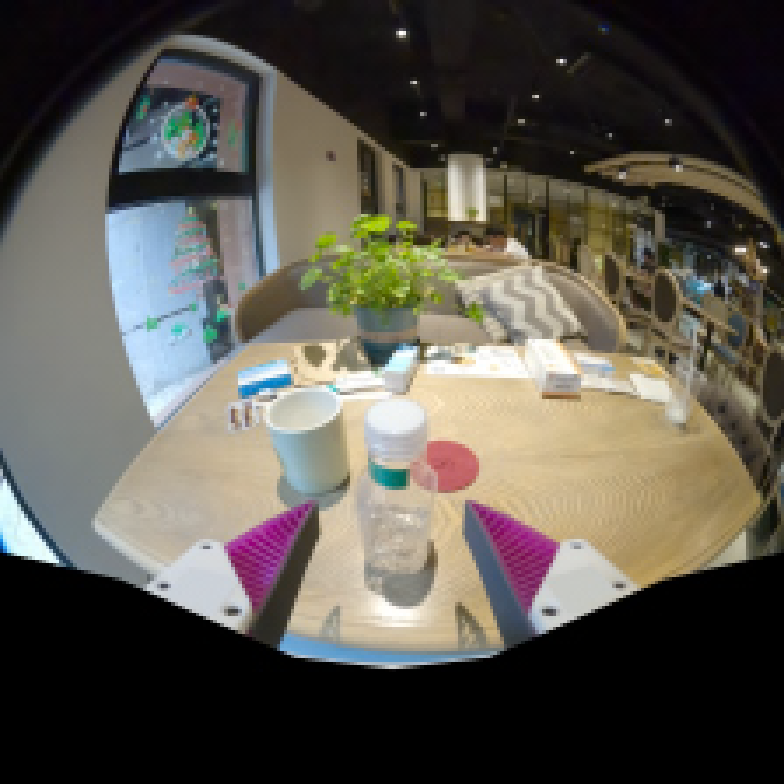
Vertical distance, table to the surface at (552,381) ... 3.0 cm.
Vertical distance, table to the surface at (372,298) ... 13.0 cm.
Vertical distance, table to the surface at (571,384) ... 2.7 cm.
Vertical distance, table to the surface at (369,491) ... 10.5 cm.
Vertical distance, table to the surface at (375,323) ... 8.0 cm.
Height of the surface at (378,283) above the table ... 16.0 cm.
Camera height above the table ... 27.4 cm.
